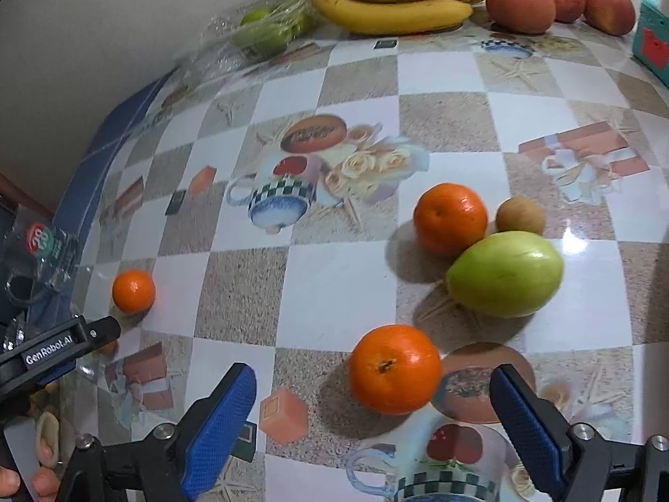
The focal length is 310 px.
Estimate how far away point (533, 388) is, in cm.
13.1
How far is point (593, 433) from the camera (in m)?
0.063
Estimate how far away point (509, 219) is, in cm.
14.0
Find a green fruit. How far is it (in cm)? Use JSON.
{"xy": [508, 274], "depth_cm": 11.8}
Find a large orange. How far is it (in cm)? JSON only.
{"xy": [395, 368], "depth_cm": 11.8}
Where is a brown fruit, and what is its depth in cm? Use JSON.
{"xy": [519, 212], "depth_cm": 13.8}
